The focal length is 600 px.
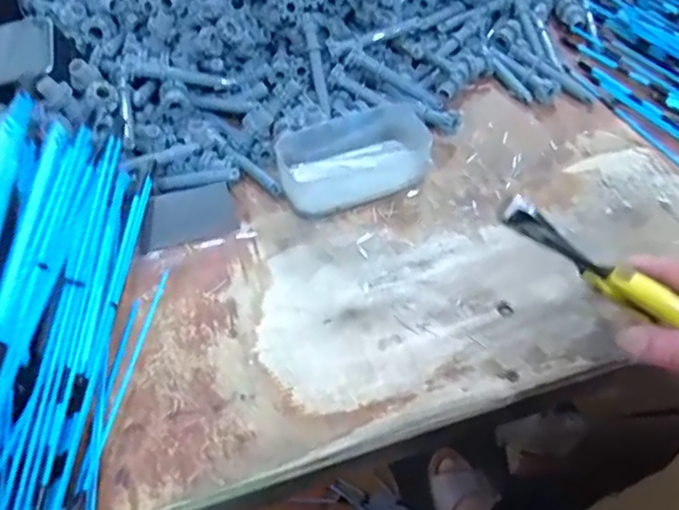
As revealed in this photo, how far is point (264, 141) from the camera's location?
492 mm

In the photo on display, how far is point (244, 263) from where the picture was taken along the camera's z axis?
1.441 ft

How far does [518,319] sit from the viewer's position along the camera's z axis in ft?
1.337

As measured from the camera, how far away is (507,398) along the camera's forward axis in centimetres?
37.3

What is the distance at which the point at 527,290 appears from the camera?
423mm

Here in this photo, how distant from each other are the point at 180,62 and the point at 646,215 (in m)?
0.404

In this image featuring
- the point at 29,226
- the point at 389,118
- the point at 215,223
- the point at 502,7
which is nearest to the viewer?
the point at 29,226

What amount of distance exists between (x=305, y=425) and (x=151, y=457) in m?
0.092

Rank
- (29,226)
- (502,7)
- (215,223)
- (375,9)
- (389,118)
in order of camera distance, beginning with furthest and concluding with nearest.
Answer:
(502,7) → (375,9) → (389,118) → (215,223) → (29,226)

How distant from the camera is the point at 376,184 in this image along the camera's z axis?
0.489 meters

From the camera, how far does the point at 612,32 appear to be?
2.019 feet

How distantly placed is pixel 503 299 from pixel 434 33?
310mm

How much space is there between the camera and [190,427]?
35.6cm

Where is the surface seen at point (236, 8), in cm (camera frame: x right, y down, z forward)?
(-9.6, -22.8, 56.0)

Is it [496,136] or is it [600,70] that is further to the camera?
[600,70]

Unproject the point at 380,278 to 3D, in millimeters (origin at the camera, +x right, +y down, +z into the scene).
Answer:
(30, 17, 430)

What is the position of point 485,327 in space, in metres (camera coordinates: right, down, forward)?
(0.098, 0.049, 0.404)

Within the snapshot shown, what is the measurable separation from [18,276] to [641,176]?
46.3cm

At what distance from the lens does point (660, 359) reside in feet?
0.998

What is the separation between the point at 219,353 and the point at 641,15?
536 millimetres

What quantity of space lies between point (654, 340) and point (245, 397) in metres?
0.231

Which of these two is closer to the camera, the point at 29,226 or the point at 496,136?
the point at 29,226

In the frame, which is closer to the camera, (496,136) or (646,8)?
(496,136)
